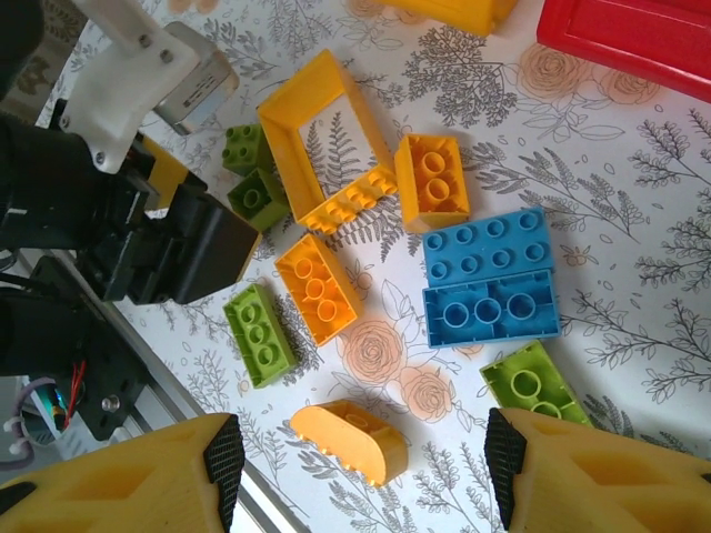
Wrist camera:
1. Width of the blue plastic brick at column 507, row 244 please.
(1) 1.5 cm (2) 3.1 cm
(2)
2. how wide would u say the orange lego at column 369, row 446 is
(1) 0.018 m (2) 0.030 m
(2)
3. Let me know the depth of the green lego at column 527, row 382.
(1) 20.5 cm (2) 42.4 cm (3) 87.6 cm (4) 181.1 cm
(1)
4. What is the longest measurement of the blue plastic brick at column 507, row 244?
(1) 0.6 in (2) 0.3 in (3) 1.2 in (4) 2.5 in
(4)
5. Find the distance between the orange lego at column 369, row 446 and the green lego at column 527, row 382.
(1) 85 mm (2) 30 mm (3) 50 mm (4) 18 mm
(1)
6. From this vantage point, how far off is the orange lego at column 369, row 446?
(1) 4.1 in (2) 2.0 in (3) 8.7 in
(3)
